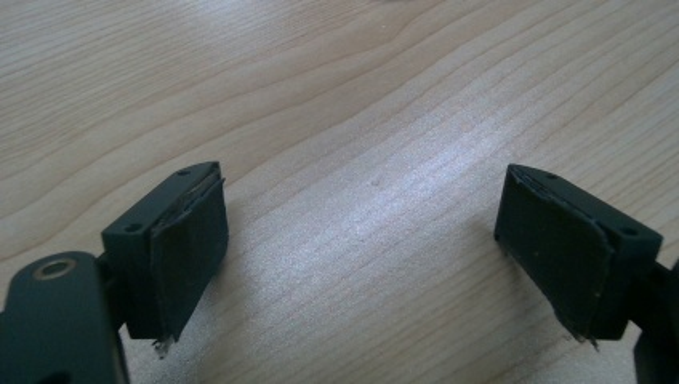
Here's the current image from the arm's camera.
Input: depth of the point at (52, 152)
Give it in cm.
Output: Estimated at 11.2cm.
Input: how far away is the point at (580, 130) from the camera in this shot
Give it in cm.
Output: Depth: 12.1cm.
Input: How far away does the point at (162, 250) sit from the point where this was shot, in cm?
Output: Roughly 6.4cm.
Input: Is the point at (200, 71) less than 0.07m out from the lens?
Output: nope
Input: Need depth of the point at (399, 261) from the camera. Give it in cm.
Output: Close to 10.1cm.
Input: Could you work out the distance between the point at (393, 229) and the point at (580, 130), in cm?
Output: Roughly 7.7cm in a straight line.
